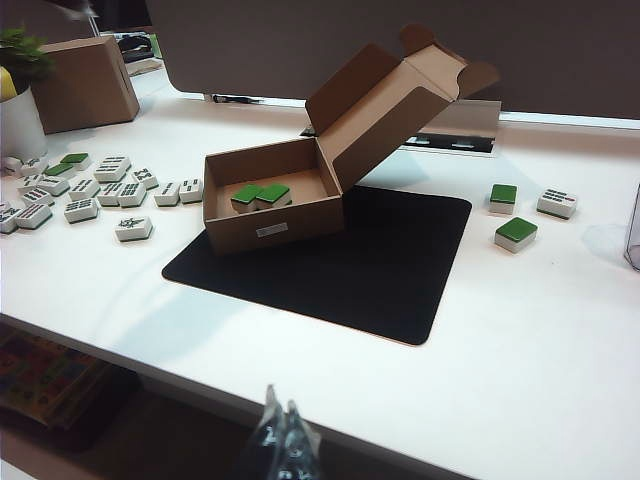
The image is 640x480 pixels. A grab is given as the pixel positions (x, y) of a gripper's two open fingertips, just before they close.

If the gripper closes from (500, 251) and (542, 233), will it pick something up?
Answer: Yes

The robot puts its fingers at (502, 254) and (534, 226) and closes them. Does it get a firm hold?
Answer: Yes

